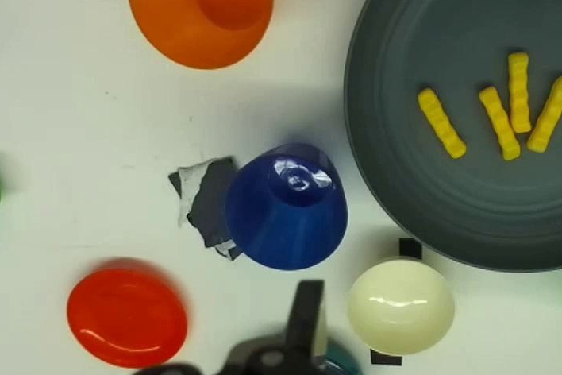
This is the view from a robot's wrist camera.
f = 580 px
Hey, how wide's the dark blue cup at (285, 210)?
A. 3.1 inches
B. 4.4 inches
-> A. 3.1 inches
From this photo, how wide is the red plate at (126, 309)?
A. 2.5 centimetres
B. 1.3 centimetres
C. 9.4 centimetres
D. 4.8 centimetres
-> C. 9.4 centimetres
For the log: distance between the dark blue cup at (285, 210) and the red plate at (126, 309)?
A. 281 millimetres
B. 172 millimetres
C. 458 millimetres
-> B. 172 millimetres
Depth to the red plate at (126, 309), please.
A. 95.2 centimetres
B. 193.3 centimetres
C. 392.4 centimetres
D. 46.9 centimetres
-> D. 46.9 centimetres
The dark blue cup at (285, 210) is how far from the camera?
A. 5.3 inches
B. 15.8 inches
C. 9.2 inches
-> B. 15.8 inches
